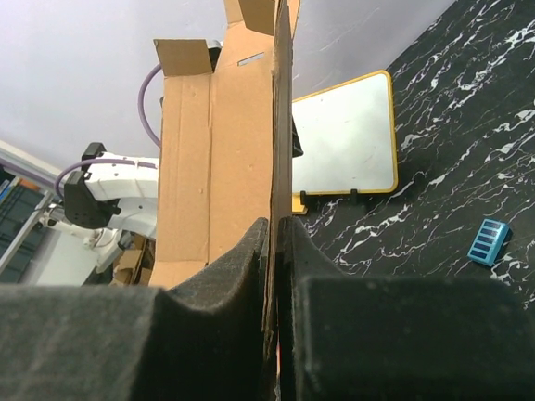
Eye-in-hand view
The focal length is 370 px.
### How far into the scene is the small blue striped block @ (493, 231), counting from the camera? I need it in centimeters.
roughly 47.1 cm

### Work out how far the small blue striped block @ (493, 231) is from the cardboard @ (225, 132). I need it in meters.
roughly 0.368 m

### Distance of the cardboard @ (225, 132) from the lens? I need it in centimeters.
roughly 31.9 cm

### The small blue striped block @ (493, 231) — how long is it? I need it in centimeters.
roughly 5.9 cm

